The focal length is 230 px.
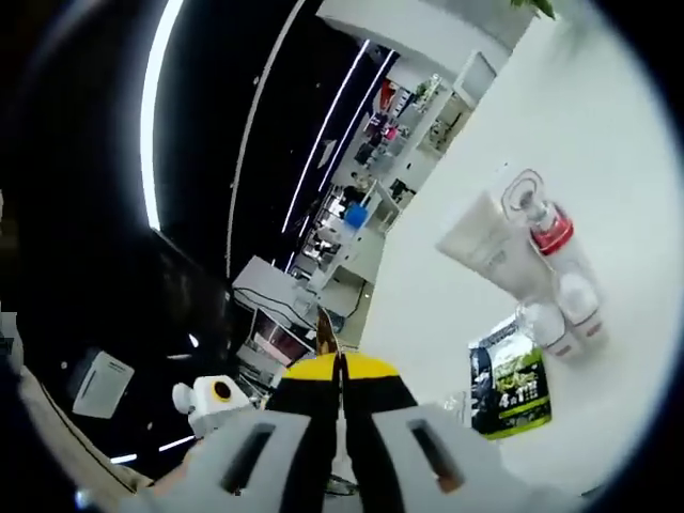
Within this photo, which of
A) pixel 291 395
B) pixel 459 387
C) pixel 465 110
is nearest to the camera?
pixel 291 395

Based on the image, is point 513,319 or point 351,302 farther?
point 351,302

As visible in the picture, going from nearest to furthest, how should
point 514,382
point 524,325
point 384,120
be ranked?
1. point 524,325
2. point 514,382
3. point 384,120

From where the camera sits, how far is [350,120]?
15.985 feet

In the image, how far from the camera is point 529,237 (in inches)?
4.96

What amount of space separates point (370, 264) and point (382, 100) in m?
4.092

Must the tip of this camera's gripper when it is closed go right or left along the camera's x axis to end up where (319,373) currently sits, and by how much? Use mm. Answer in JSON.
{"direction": "left", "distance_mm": 21}

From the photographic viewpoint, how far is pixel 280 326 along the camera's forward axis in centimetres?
67.8

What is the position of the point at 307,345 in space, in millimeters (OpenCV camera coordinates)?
(-107, 288, 668)

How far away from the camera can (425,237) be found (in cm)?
69.8

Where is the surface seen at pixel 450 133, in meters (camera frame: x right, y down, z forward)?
(1.986, -2.212, 3.282)

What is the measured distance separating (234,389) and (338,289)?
12.460ft

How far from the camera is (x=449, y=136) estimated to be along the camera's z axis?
327.0cm

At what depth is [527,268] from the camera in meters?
0.134

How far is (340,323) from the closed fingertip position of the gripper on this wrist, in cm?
405.2

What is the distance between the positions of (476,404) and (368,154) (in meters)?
5.465

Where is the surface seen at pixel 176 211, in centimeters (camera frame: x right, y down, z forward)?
(-197.4, -53.1, 214.5)

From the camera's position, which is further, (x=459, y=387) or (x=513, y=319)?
(x=459, y=387)

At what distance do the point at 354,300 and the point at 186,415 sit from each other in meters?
3.853

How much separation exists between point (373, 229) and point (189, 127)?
246.8 centimetres

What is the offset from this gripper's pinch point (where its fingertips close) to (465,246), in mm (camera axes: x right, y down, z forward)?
(83, -62, 23)

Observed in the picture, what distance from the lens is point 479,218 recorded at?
0.449 ft

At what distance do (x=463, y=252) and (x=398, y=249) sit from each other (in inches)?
30.84

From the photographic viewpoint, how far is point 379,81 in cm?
424.0

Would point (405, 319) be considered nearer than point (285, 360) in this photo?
Yes

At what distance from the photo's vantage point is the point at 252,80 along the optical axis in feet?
6.082

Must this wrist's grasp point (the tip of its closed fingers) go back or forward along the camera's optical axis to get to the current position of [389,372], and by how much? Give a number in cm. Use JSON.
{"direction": "back", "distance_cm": 4.2}
